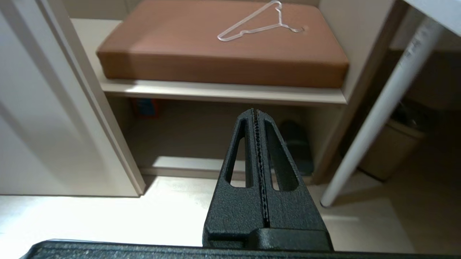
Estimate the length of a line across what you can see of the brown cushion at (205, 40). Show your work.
Physical span ≈ 66.0 cm
Edge pixels: (108, 36), (340, 47)
Span in the image = sqrt((340 - 108)^2 + (47 - 36)^2) = 232 px
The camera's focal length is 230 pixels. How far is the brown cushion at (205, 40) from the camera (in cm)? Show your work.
Depth = focal length * physical span / span in the image = 230 * 66.0 / 232 = 65.4 cm
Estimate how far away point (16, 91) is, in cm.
52.6
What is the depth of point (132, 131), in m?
1.004
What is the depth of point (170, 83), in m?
0.656
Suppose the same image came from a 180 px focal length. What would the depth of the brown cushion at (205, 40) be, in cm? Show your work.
Depth = focal length * physical span / span in the image = 180 * 66.0 / 232 = 51.2 cm
